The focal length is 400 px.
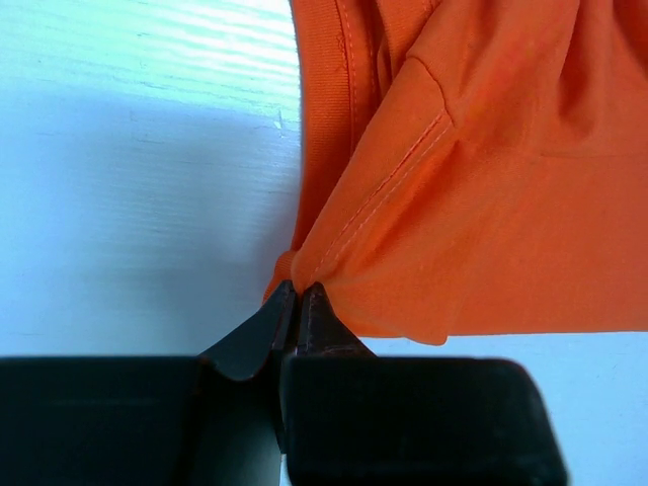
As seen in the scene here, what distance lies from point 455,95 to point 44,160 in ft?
0.507

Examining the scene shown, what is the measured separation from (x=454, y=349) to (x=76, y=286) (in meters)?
0.181

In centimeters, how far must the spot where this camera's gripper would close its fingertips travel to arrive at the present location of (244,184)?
4.8

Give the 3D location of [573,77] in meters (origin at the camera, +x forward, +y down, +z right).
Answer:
(0.165, -0.071, 0.108)

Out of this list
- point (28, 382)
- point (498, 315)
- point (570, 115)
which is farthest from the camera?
point (498, 315)

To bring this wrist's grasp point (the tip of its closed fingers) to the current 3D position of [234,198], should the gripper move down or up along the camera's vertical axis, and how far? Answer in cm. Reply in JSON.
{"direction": "up", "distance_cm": 3.6}

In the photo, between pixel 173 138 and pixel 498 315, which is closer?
pixel 173 138

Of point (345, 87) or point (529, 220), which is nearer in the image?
point (345, 87)

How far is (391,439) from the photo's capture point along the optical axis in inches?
1.20

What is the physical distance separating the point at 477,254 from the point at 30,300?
0.190 meters

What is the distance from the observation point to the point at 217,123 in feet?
0.489

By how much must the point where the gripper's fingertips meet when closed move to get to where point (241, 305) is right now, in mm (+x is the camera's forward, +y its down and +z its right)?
(26, 9, -28)

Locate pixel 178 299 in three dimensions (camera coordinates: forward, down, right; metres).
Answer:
(0.169, 0.022, -0.058)

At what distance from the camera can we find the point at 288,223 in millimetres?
168

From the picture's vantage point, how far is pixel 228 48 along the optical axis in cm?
14.1

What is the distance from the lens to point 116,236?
0.155 m

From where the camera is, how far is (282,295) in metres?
0.126

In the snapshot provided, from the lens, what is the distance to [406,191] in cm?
16.1

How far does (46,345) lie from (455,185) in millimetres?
182

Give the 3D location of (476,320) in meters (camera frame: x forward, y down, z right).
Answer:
(0.202, 0.038, 0.082)

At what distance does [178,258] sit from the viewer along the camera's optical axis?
163 millimetres

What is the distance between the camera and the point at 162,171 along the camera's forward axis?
150mm

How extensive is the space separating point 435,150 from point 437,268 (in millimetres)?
53

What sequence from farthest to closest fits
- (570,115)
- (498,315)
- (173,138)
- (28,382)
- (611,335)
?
(611,335) > (498,315) > (570,115) > (173,138) > (28,382)

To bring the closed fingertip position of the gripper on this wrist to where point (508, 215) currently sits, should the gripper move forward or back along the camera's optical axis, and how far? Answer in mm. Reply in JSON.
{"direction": "forward", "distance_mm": 31}

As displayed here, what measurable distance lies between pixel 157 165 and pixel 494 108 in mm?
137

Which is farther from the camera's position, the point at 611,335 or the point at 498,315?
the point at 611,335
